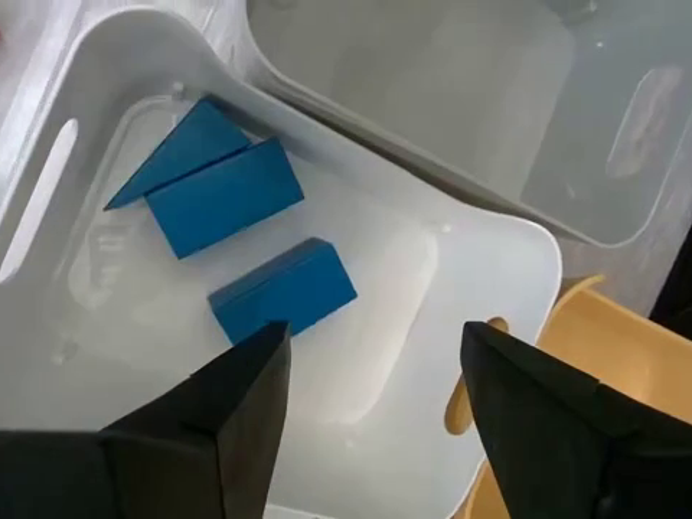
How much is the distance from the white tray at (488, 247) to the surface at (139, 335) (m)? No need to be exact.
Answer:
0.17 m.
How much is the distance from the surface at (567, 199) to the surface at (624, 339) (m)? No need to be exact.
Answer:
0.12 m.
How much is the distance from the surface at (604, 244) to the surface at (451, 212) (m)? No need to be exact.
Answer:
0.07 m.
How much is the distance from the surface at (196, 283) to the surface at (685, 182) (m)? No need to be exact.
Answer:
0.34 m.
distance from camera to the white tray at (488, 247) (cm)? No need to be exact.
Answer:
23 cm.
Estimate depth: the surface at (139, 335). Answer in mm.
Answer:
217 mm.
